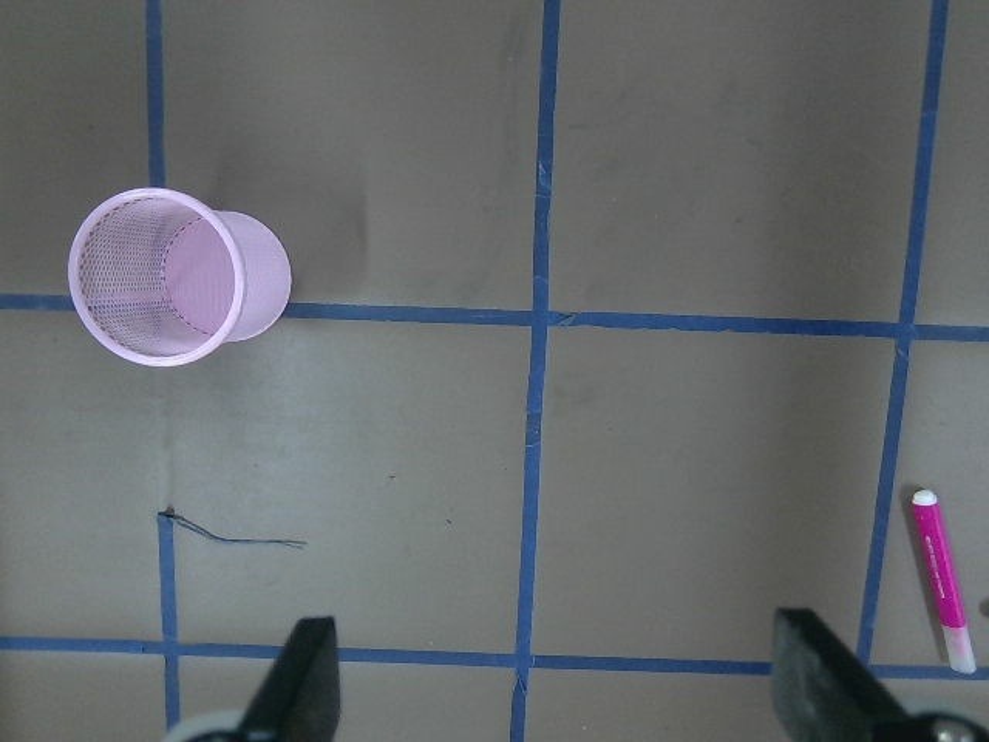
<question>How far are the tips of the gripper jaws from the pen? Use meters.</question>
<answer>0.430</answer>
